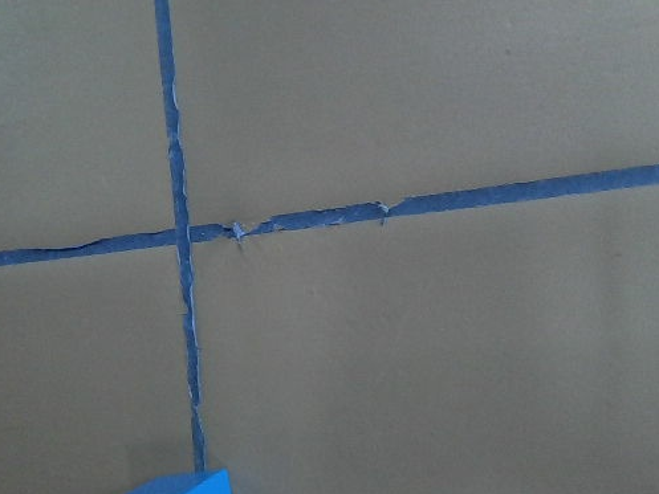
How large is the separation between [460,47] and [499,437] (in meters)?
0.210

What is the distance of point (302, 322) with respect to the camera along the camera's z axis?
1.159 feet

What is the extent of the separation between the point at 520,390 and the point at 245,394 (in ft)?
0.514

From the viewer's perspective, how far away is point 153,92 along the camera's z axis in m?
0.389

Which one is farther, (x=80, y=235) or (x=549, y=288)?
(x=80, y=235)

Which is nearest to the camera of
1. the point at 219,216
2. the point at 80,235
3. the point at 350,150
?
the point at 350,150

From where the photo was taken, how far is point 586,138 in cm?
31.2

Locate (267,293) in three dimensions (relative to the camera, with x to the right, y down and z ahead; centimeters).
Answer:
(-3.7, 2.7, 36.1)

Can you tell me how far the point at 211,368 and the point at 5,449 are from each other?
16.3cm

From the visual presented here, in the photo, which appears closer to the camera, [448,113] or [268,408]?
[448,113]

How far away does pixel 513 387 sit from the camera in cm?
31.7

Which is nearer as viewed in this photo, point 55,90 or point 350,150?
point 350,150

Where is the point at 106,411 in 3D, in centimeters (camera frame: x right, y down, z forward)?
(-14.1, 10.4, 39.0)

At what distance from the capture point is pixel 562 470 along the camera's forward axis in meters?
0.308

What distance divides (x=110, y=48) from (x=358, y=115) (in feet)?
0.567

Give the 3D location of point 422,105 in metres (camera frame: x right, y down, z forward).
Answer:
(0.051, -0.078, 0.338)

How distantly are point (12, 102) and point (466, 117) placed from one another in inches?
11.89

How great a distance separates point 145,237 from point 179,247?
0.081ft

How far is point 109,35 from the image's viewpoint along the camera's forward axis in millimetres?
401

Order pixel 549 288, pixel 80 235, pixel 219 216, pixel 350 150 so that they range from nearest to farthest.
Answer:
pixel 549 288 < pixel 350 150 < pixel 219 216 < pixel 80 235

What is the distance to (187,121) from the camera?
38.1 centimetres

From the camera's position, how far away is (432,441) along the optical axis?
0.329 m

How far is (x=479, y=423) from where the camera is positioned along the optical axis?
0.322 m
